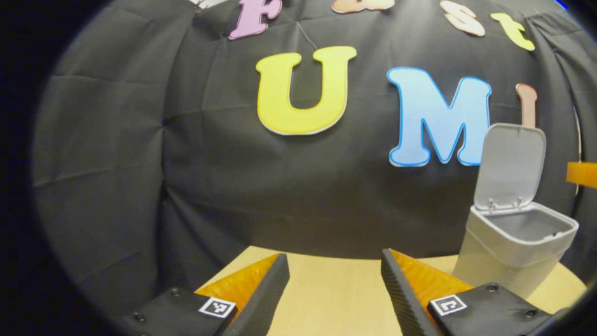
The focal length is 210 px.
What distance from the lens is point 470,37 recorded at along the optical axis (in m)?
0.391

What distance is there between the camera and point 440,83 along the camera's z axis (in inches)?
18.28

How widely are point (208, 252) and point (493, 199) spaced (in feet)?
3.532

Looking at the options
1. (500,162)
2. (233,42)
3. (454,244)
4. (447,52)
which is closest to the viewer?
(500,162)

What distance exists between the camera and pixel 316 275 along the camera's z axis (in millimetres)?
559

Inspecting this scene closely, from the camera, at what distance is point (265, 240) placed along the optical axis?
716 millimetres

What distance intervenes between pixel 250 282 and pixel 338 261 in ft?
2.074

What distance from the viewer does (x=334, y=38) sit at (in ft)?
1.830

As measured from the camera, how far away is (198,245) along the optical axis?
2.695 feet

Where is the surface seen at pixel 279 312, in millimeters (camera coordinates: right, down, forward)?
(-71, 414, 393)

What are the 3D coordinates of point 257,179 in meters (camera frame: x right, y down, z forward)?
(-0.141, 0.044, 0.677)

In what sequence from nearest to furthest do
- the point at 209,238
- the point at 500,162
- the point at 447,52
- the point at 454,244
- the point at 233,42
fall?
the point at 500,162
the point at 447,52
the point at 454,244
the point at 233,42
the point at 209,238

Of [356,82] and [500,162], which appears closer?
[500,162]

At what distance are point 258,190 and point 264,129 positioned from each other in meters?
0.230

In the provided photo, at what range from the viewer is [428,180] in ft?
1.702

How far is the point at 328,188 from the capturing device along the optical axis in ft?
2.017

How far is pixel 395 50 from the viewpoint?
1.627 feet

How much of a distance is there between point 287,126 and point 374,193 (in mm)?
354

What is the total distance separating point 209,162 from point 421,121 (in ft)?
2.456

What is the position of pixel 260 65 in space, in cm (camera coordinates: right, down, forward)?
(-15.0, -40.5, 62.5)

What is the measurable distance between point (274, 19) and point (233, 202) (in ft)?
2.727

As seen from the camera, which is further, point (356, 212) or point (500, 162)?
point (356, 212)

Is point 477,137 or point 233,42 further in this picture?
point 233,42
